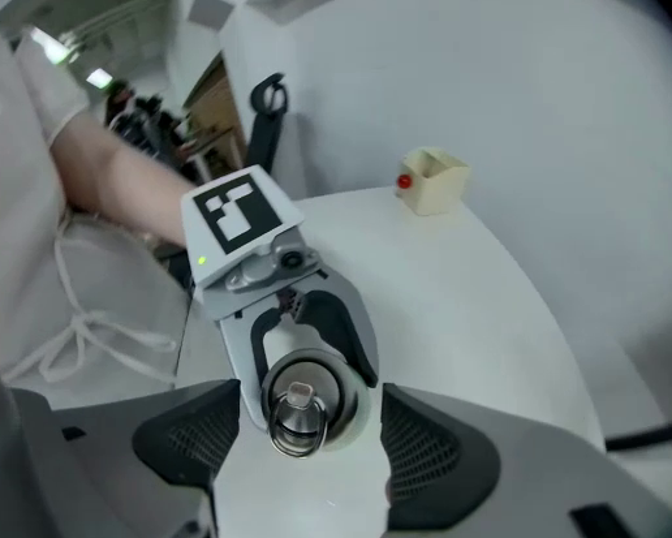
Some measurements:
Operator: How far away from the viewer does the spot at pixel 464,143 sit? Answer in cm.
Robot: 47.5cm
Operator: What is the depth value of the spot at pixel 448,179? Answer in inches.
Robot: 14.0in
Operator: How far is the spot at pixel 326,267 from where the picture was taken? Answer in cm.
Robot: 18.0cm
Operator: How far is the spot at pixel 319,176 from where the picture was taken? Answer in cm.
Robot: 118.1cm
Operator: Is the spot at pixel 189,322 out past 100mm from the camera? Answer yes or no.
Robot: Yes
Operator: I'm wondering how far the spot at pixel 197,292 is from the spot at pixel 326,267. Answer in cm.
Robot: 31.1cm
